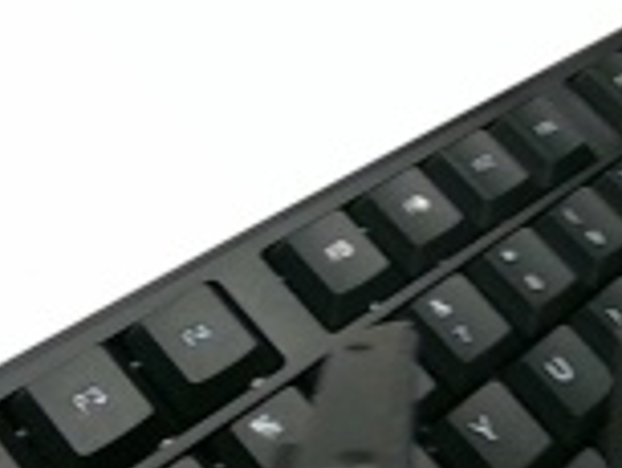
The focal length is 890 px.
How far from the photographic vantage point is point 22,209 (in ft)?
0.584

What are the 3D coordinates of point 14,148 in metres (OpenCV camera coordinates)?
(-0.057, -0.016, 0.187)

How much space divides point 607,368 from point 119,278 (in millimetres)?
91

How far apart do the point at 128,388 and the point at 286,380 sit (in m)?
0.024

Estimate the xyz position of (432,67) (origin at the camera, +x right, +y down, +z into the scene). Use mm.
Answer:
(31, -41, 222)

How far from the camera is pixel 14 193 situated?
0.590 ft

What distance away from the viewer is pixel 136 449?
0.131 m

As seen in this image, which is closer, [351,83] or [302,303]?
[302,303]

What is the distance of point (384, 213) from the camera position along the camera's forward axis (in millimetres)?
161

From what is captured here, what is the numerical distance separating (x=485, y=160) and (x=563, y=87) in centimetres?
3.6

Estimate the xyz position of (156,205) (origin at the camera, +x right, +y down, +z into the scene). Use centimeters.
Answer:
(-3.0, -0.5, 18.3)

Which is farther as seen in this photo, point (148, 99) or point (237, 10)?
point (237, 10)

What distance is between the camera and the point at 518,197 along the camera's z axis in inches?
6.72

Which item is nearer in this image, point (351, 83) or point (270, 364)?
point (270, 364)

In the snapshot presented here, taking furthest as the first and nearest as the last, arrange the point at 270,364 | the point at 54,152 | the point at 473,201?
the point at 54,152
the point at 473,201
the point at 270,364

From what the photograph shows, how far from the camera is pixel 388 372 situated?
0.092 metres

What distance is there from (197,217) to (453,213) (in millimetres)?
53

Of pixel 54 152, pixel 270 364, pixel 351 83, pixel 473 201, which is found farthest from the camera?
pixel 351 83

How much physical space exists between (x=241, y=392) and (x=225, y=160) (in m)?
0.067

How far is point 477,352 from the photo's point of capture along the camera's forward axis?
14.6 cm

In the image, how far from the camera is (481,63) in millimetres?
226

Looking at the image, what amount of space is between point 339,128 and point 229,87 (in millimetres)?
26

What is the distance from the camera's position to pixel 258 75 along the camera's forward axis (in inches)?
8.27
